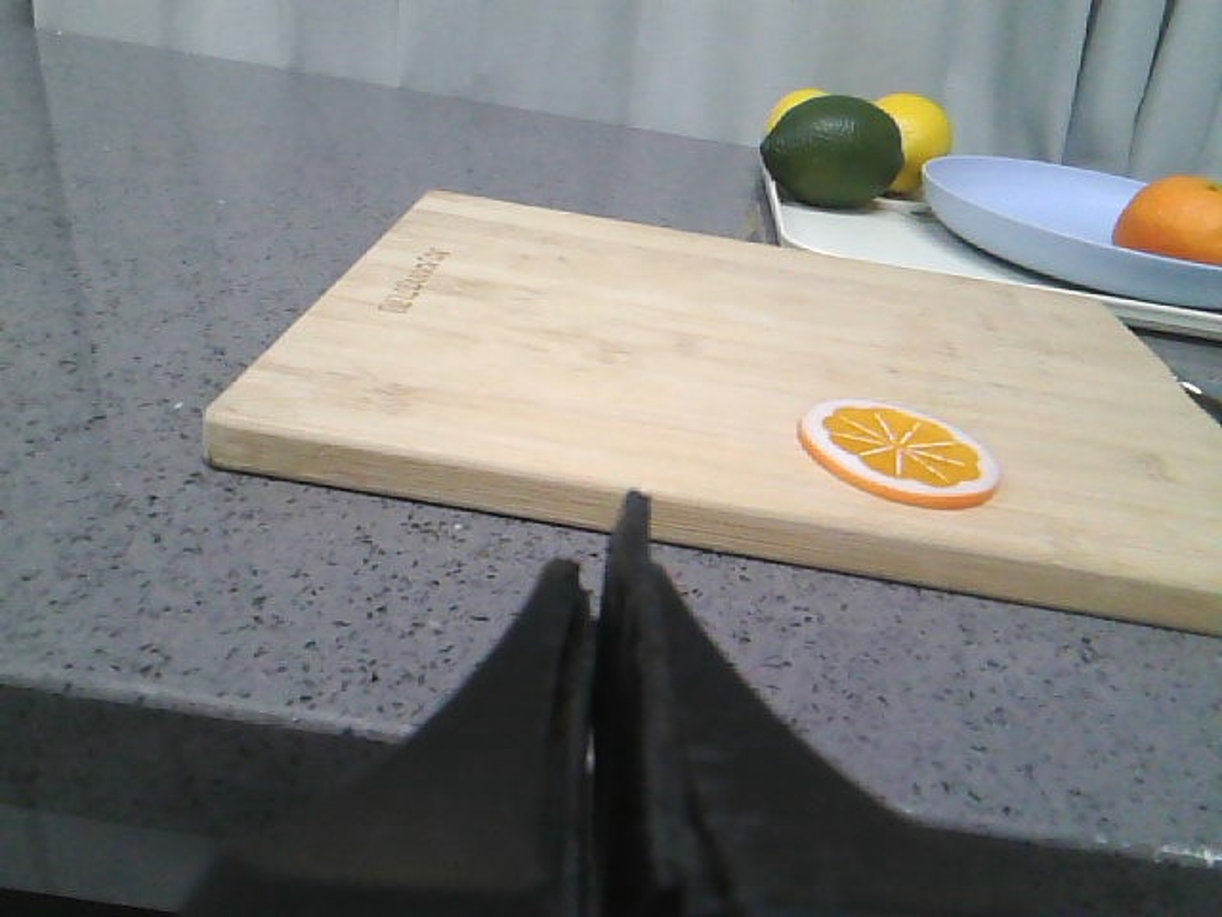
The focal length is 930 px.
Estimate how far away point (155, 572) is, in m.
0.218
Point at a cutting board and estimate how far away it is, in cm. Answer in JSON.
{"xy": [520, 362], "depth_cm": 30.6}
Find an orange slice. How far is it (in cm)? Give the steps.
Location: (898, 453)
Edge pixels: (802, 420), (997, 488)
Apparent size = √((997 − 802)² + (488 − 420)²) = 207 px
Physical size ≈ 5.8 cm
Distance = focal length × physical size / apparent size = 930 × 5.8 / 207 = 26.1 cm
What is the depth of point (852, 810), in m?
0.068
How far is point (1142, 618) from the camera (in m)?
0.253
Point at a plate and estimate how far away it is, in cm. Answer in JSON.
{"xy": [1058, 237], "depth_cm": 48.5}
